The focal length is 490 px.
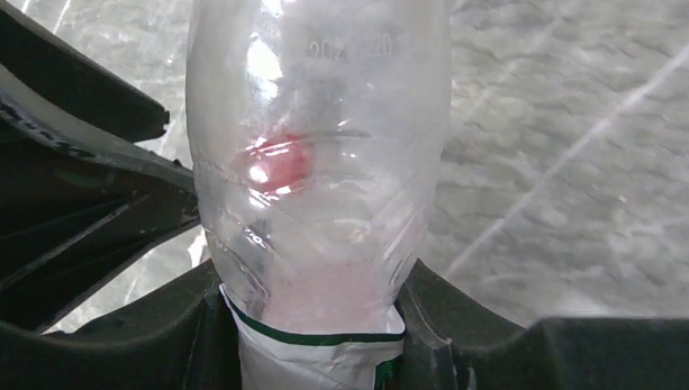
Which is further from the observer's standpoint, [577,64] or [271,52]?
[577,64]

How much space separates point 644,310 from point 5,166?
213 millimetres

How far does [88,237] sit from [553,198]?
0.166 m

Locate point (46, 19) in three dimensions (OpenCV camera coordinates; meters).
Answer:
(-0.180, -0.106, 0.287)

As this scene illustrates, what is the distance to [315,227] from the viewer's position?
0.091 meters

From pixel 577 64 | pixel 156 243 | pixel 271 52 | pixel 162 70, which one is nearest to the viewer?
pixel 271 52

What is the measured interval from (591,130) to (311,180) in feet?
0.459

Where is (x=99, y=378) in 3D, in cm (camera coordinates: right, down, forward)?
(-2.4, 1.8, 4.8)

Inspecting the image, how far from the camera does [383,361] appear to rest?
9.2 centimetres

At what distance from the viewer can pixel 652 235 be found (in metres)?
0.183

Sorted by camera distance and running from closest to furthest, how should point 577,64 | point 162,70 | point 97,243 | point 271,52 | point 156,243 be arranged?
point 271,52, point 97,243, point 156,243, point 577,64, point 162,70

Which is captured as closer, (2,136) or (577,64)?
(2,136)

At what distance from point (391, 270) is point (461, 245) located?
12.2 cm

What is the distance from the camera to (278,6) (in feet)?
0.279

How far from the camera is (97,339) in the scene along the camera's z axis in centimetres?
6.1

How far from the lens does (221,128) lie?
0.094 m

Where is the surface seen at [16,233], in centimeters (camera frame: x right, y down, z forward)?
(-8.3, 1.0, 12.1)

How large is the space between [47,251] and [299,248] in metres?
0.080

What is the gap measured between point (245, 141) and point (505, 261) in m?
0.147

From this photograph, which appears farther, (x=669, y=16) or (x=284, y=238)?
(x=669, y=16)

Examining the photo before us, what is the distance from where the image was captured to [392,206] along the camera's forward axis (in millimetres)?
95

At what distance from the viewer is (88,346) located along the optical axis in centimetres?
4.4

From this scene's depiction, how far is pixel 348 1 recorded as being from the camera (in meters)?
0.085
